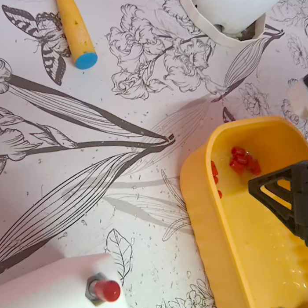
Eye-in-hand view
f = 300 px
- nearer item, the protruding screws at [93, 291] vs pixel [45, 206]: the protruding screws at [93, 291]
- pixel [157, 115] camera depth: 35.6 cm
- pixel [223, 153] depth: 38.5 cm
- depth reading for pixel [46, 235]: 25.3 cm
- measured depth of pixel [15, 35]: 29.4 cm
